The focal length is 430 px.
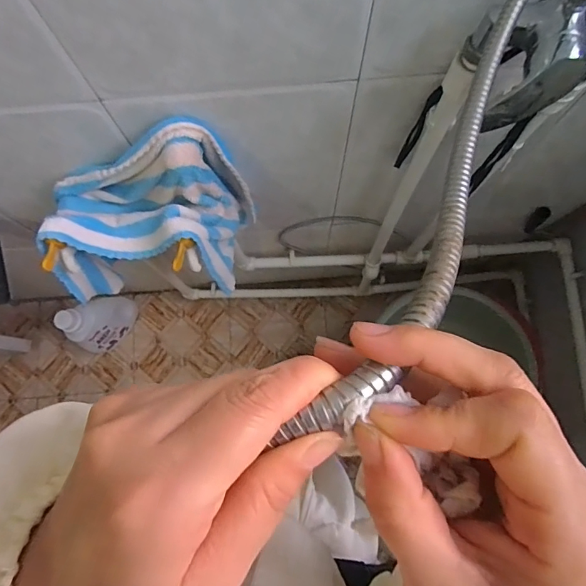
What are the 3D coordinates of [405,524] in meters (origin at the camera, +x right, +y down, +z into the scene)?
(0.034, 0.069, 0.129)

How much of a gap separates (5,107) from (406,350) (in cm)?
54.9

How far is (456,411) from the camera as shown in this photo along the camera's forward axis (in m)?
0.13

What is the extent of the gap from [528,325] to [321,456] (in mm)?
1223

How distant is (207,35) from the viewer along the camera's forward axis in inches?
16.46

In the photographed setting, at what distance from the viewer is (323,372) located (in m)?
0.14

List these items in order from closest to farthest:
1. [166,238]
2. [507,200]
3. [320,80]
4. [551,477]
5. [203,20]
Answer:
[551,477] < [203,20] < [320,80] < [166,238] < [507,200]

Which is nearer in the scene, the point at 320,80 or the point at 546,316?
the point at 320,80

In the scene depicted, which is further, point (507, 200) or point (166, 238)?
point (507, 200)

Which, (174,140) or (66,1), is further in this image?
(174,140)

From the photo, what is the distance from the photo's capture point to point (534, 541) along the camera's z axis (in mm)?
120

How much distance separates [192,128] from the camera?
1.714 feet

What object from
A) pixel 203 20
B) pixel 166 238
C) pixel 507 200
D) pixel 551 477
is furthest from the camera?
pixel 507 200

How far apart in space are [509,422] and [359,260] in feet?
2.99

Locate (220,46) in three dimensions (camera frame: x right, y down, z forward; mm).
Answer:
(-72, -246, 431)

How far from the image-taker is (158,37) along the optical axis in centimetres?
41.6

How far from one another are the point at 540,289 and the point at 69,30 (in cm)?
114.9

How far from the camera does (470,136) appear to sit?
10.39 inches

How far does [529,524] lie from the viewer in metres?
0.12

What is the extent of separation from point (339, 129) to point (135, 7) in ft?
0.94

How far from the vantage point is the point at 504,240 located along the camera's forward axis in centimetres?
101.3

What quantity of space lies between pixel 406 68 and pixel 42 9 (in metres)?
0.36

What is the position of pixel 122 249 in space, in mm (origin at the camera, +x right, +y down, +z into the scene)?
(-241, -62, 609)
